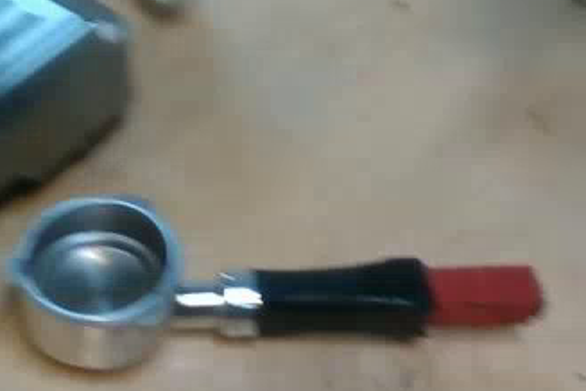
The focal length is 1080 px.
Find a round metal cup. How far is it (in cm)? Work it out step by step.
Pixel: (95, 268)
Edge pixels: (8, 282), (178, 282)
Size in the image = 178 - 8 = 170 px
True size ≈ 6.0 cm
Distance = focal length · true size / size in the image = 1080 · 6.0 / 170 = 38.1 cm
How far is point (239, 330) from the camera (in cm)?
42.1
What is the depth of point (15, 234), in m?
0.45
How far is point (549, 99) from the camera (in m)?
0.57
